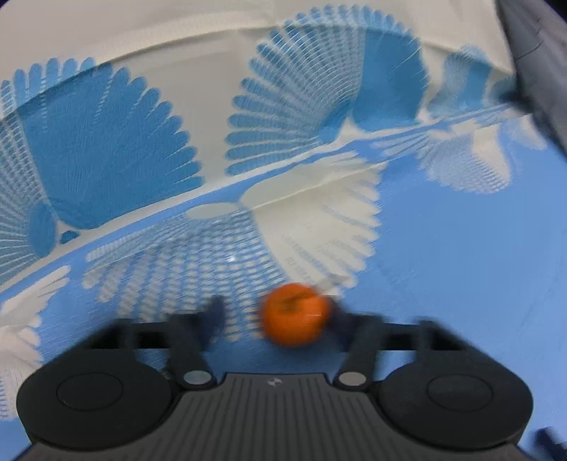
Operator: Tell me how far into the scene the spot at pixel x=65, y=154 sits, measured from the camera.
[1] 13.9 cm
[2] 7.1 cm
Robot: 1
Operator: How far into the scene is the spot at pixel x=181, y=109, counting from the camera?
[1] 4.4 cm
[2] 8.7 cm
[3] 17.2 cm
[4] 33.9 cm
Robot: 3
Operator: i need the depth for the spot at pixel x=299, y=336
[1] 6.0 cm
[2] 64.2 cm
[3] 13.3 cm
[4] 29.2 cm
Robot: 3
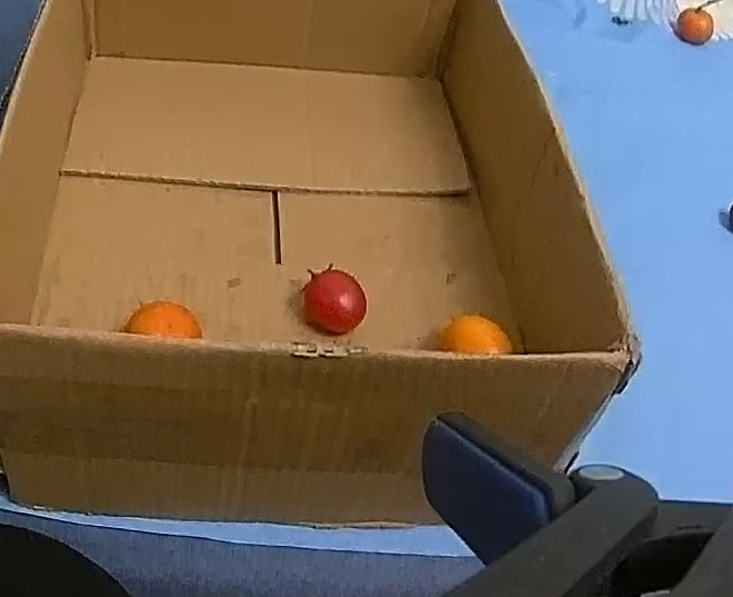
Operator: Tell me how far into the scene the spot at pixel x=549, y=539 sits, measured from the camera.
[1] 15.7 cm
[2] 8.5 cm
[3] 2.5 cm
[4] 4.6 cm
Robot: 2
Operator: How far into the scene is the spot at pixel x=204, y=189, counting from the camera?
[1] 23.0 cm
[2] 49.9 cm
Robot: 2
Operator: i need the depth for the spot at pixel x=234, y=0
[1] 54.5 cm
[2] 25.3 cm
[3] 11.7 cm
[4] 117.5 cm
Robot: 1
